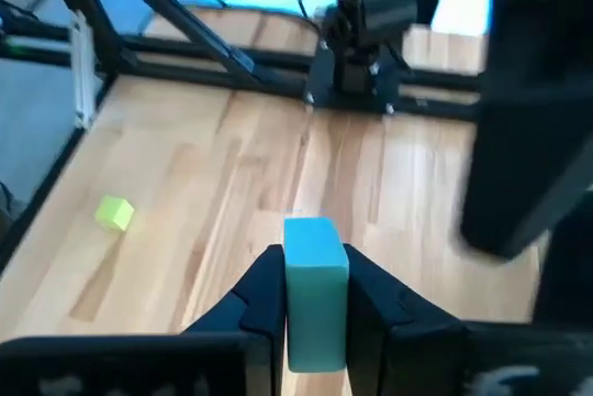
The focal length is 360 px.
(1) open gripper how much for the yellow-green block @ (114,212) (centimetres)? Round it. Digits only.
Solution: 4
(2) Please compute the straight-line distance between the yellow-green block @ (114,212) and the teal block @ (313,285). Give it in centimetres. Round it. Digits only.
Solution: 39
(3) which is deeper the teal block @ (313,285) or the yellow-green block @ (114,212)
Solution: yellow-green block
